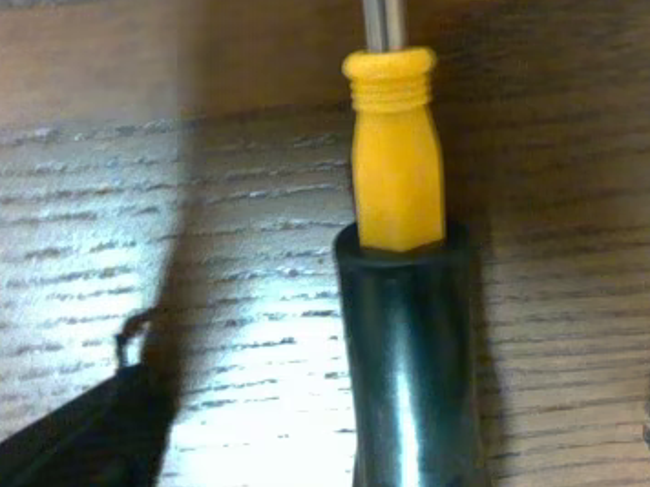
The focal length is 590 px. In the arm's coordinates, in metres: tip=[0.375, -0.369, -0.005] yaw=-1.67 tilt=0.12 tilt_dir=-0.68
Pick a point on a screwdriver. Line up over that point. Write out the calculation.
Screwdriver: at (404, 250)
Spot straight below the gripper: (404, 413)
Error right in the picture ≈ -0.001 m
Error up in the picture ≈ 0.034 m
Picture right, in the arm's axes = (cos(yaw), sin(yaw)) = (cos(-1.67), sin(-1.67)) = (-0.099, -0.995)
Picture up, in the arm's axes = (-sin(yaw), cos(yaw)) = (0.995, -0.099)
Move = error right × picture right + error up × picture up = -0.001 × (-0.099, -0.995) + 0.034 × (0.995, -0.099) = (0.034, -0.002) m
Goal = tip + move = (0.375, -0.369) + (0.034, -0.002) = (0.409, -0.371) m
Length of the move = √(0.034² + (-0.002)²) = 0.034 m
Lined up before the move (within 0.02 m)? 0.034 ≥ 0.02, so no
